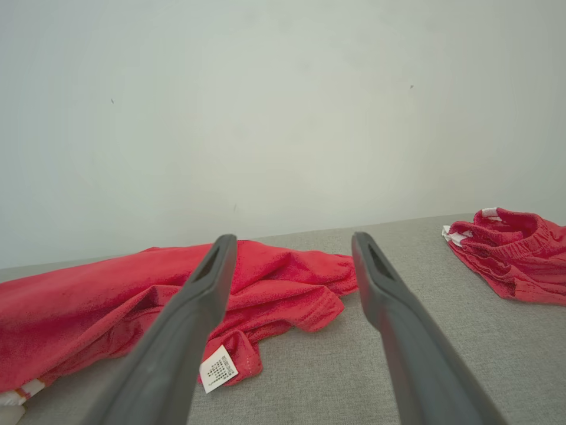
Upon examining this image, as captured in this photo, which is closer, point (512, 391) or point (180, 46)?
point (512, 391)

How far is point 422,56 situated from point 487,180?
29.0cm

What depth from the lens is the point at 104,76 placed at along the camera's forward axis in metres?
0.57

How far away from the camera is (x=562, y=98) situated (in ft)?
1.72

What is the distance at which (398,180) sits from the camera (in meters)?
0.60

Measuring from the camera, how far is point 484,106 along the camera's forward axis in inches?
21.43

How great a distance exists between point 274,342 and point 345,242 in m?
0.20

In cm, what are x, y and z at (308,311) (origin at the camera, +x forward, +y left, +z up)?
(23.9, -2.1, -8.5)

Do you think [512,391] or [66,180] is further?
[66,180]

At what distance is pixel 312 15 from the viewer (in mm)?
521

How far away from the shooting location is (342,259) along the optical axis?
0.28 meters

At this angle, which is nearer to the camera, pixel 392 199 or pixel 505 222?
pixel 505 222

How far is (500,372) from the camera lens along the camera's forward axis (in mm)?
194

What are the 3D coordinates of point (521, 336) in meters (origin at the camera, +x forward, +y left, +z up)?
(0.218, -0.203, -0.104)

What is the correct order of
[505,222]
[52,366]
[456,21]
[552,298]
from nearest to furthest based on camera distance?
[52,366] < [552,298] < [505,222] < [456,21]

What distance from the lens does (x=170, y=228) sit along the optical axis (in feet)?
2.18

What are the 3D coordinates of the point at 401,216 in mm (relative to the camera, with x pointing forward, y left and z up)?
(627, -265, -9)

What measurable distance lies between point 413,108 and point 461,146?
132 millimetres

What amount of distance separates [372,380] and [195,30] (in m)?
0.60

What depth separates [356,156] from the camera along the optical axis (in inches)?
23.29

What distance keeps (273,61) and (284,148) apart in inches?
6.08

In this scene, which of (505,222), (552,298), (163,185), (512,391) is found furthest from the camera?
(163,185)

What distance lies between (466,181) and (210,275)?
659 millimetres
